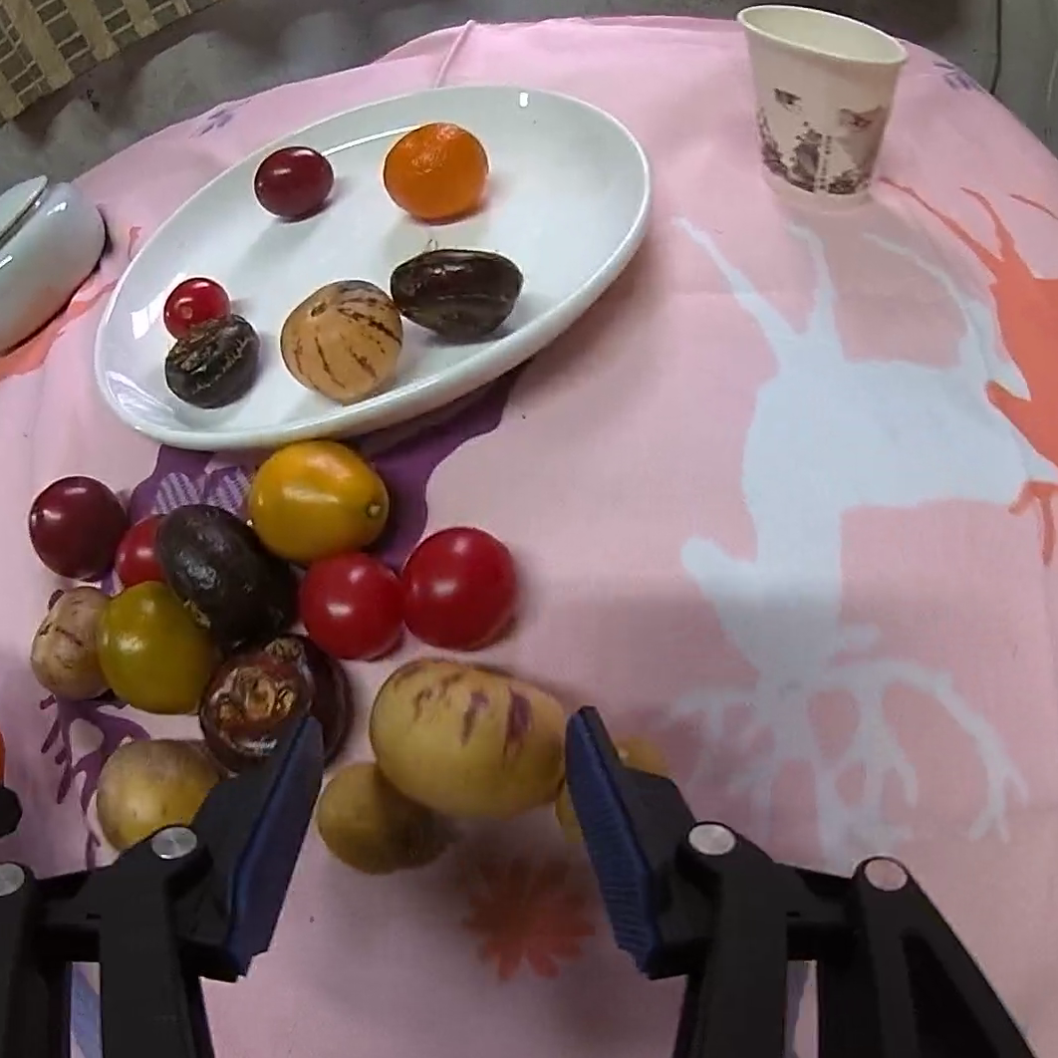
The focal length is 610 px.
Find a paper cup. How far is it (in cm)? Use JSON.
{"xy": [815, 105], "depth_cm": 15.1}
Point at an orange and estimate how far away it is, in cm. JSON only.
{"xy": [433, 172], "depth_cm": 22.1}
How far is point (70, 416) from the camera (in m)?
0.268
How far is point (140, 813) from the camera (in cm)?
14.2
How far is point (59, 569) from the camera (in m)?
0.203
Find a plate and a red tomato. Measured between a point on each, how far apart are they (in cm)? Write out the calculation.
Plate: pixel (572, 185), depth ≈ 22.8 cm
Red tomato: pixel (461, 590), depth ≈ 15.2 cm
Difference across the image ≈ 18.2 cm
Depth difference = 22.8 − 15.2 = 7.6 cm
Straight-line distance = √(difference across the image² + depth difference²) = √(18.2² + 7.6²) = 19.7 cm
